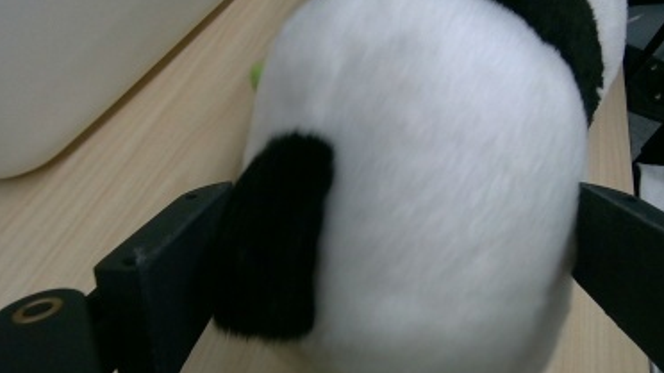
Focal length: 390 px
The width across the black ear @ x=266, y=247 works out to 22 millimetres.
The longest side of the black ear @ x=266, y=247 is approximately 46 millimetres.
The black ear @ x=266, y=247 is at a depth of 81 millimetres.
